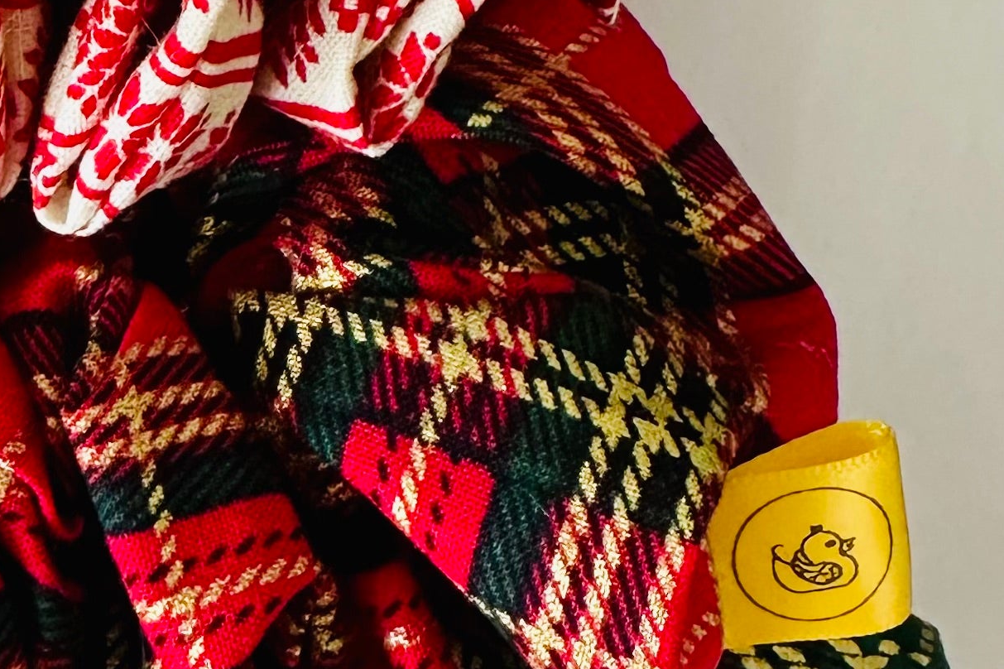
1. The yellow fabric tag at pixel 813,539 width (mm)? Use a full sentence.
From the image, the width of the yellow fabric tag at pixel 813,539 is estimated at 19mm.
